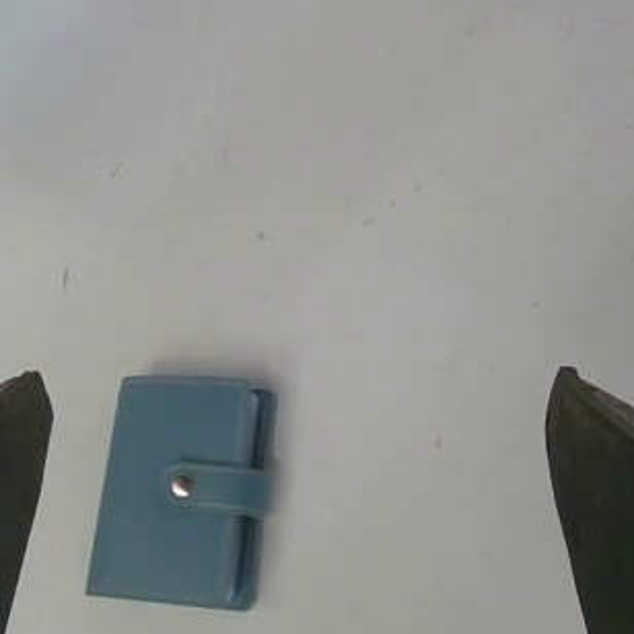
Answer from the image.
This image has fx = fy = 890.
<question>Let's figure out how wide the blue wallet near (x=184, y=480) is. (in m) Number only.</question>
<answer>0.079</answer>
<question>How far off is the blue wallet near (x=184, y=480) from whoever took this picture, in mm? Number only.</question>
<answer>405</answer>
